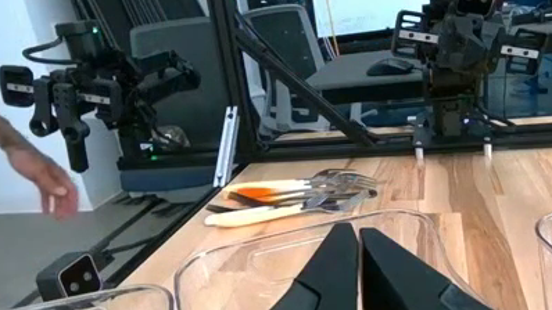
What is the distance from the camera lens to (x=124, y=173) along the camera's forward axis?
0.93 metres

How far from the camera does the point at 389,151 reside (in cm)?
74.6

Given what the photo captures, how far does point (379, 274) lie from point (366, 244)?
0.01m

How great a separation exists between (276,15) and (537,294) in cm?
206.0

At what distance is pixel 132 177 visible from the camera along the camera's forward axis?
36.28 inches

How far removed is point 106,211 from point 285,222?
282.9cm

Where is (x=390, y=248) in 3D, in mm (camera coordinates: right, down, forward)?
(23, 19, 88)

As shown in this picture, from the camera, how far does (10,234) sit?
302.6cm

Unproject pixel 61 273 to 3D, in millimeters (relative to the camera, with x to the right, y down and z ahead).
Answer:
(-199, 111, 439)

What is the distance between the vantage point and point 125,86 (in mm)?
865

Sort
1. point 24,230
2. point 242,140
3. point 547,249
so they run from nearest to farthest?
point 547,249 < point 242,140 < point 24,230

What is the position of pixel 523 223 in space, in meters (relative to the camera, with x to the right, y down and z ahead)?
(0.272, 0.075, 0.464)

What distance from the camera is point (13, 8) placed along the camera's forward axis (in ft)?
8.95

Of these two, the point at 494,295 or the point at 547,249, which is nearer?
the point at 494,295

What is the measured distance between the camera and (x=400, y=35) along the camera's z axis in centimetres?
55.6

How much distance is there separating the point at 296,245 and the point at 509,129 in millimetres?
449

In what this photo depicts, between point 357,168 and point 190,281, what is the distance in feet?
1.14

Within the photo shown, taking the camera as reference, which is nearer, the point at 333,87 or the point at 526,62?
the point at 526,62

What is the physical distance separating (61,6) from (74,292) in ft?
9.48

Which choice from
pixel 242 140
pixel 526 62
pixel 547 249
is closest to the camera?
pixel 547 249

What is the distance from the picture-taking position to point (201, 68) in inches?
83.63

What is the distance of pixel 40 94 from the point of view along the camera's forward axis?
2.564 ft

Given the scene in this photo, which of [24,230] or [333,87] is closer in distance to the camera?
[333,87]
